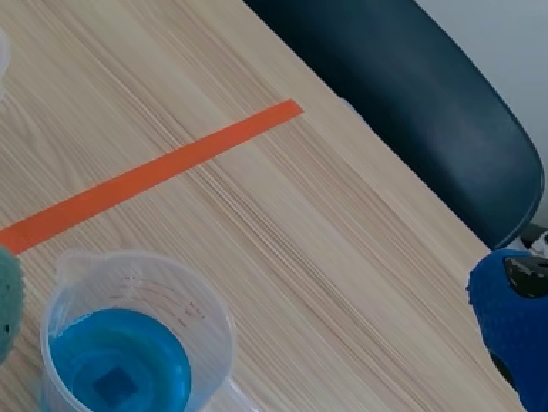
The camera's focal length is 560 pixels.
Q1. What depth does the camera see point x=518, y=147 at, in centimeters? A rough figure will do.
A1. The camera is separated from point x=518, y=147 by 59 cm.

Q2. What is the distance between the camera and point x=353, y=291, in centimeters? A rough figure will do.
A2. The range from the camera to point x=353, y=291 is 46 cm.

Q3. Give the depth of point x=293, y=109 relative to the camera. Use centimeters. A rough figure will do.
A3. Relative to the camera, point x=293, y=109 sits at a depth of 56 cm.

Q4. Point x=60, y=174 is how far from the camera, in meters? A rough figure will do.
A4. Along the camera's viewing axis, point x=60, y=174 is 0.40 m out.

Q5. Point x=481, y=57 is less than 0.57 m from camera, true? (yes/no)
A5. no

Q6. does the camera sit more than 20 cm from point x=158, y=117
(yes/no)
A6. yes

